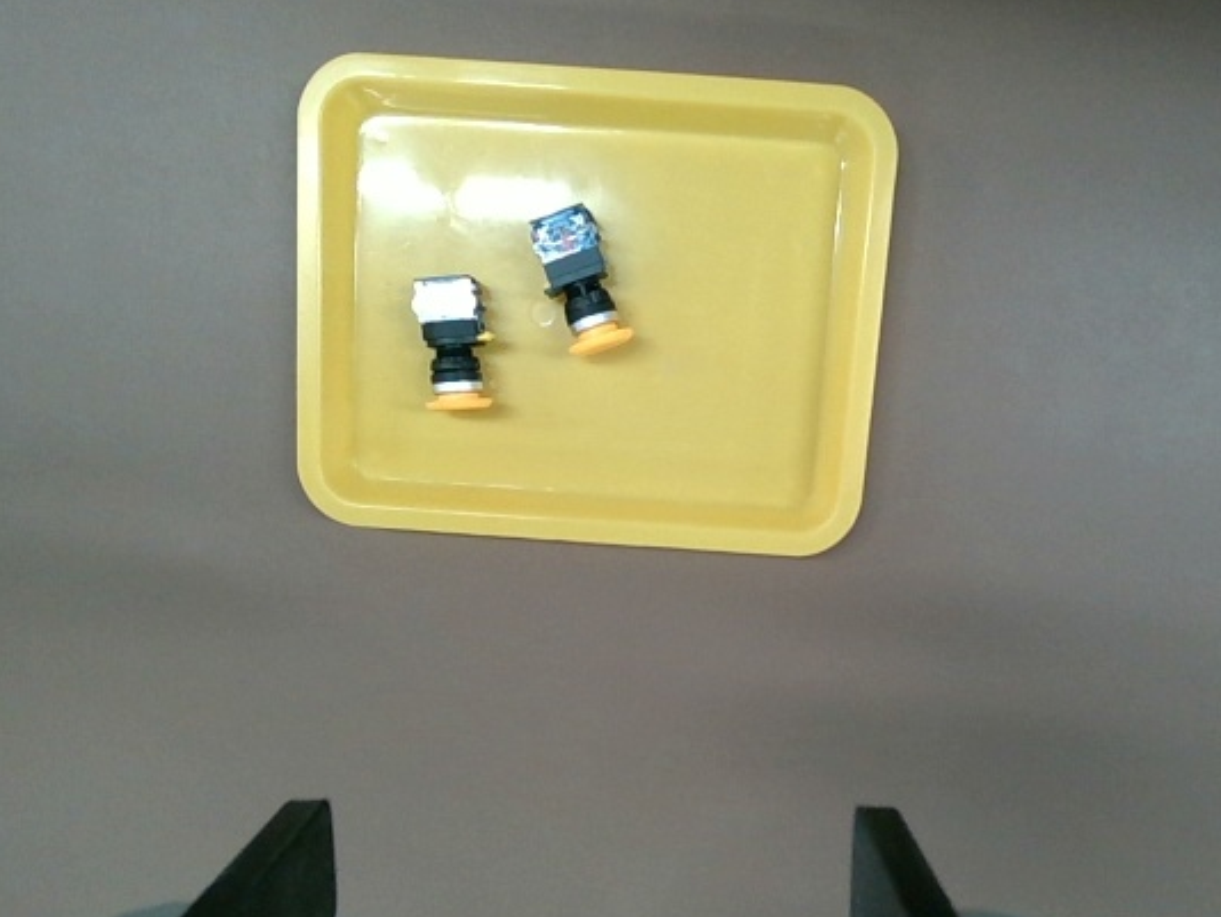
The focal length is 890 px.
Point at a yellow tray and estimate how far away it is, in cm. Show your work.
Location: (812, 296)
Endpoints: (297, 285), (879, 325)
Size in the image = sqrt((879 - 297)^2 + (325 - 285)^2) = 583 px
Physical size: about 33.5 cm
Depth = focal length * physical size / size in the image = 890 * 33.5 / 583 = 51.1 cm
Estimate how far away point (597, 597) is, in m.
0.557
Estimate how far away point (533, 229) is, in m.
0.499
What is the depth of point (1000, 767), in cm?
57.1
